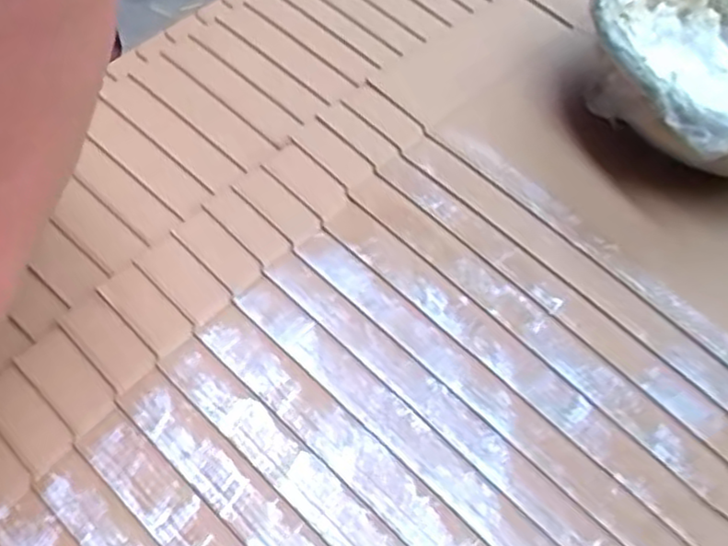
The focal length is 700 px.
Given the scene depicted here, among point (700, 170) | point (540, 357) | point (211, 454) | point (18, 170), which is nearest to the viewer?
point (18, 170)

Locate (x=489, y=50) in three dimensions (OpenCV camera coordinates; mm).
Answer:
(97, -174, 550)

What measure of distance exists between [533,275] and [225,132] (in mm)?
226

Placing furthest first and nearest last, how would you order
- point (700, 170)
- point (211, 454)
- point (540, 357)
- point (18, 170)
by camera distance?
point (700, 170)
point (540, 357)
point (211, 454)
point (18, 170)

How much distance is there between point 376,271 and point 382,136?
4.10 inches

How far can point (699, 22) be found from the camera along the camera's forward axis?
1.818 ft

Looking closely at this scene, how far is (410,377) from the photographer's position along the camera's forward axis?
390 millimetres

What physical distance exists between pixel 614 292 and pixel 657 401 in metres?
0.067

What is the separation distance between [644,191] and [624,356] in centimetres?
13.1

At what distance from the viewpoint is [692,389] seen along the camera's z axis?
0.409 meters

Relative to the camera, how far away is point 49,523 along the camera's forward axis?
0.339 m

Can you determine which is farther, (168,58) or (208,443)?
(168,58)

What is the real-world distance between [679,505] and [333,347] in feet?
0.631

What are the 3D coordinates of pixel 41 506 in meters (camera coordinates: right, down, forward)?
(-0.160, 0.116, 0.343)

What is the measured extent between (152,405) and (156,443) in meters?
0.020

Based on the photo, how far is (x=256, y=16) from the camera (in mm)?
540

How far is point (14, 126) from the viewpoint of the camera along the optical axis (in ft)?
0.681

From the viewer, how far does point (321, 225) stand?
430 mm

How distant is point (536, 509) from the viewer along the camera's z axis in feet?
1.207

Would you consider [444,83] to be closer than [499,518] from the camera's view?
No

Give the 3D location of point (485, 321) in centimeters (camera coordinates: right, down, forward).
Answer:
(6.8, 2.7, 41.2)

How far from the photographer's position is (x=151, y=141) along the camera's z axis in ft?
1.533

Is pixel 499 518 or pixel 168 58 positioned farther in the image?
pixel 168 58
